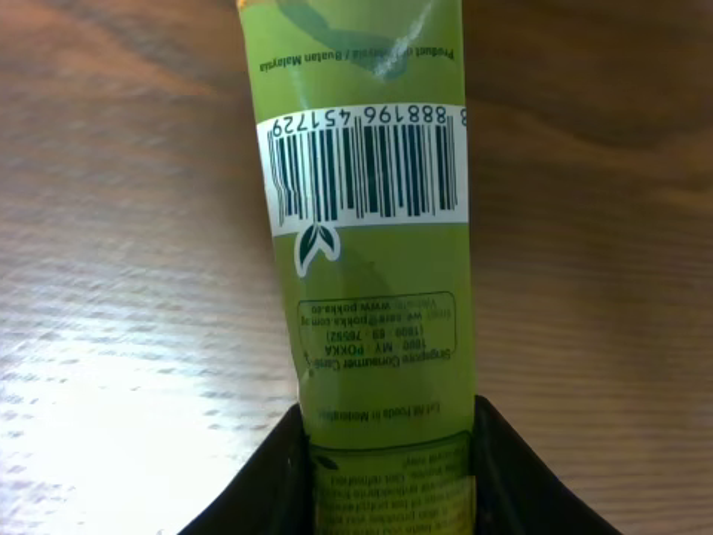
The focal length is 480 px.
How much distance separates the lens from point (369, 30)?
2.88 inches

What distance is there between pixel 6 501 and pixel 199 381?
2.40 inches

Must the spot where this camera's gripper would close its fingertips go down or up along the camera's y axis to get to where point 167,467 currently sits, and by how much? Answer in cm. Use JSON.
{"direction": "down", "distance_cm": 2.5}

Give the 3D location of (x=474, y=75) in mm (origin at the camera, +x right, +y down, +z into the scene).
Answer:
(36, -58, 144)

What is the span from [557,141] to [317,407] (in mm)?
121

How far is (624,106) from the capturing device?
0.156 meters

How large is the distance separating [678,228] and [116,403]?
0.640ft

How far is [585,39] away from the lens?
0.489 feet

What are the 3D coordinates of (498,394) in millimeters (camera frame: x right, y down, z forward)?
(50, 44, 166)

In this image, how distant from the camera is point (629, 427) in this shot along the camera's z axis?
0.181 metres

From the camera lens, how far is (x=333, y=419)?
3.07 inches

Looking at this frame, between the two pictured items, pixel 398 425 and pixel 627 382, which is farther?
pixel 627 382

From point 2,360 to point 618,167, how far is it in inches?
7.67

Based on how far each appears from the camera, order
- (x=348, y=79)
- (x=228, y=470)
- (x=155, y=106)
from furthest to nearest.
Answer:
(x=228, y=470) → (x=155, y=106) → (x=348, y=79)

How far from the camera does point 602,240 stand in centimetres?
16.3

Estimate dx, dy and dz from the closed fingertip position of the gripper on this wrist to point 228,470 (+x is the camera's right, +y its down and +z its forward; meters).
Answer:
(-0.044, 0.028, 0.056)

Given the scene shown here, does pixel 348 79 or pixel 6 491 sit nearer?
pixel 348 79

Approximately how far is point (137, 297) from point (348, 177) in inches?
3.45

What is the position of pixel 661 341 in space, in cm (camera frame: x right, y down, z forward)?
(11.6, 2.8, 17.7)

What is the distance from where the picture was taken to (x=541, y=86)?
14.9 centimetres

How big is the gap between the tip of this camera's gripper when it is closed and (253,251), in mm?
68

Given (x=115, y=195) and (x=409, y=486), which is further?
(x=115, y=195)

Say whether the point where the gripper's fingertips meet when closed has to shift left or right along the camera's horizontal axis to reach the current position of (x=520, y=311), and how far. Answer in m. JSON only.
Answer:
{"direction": "right", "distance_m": 0.052}

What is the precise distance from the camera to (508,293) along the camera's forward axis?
15.9 cm

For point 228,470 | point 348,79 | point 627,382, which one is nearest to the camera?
point 348,79

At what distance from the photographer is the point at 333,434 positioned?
0.257ft

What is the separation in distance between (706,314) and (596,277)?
0.180ft
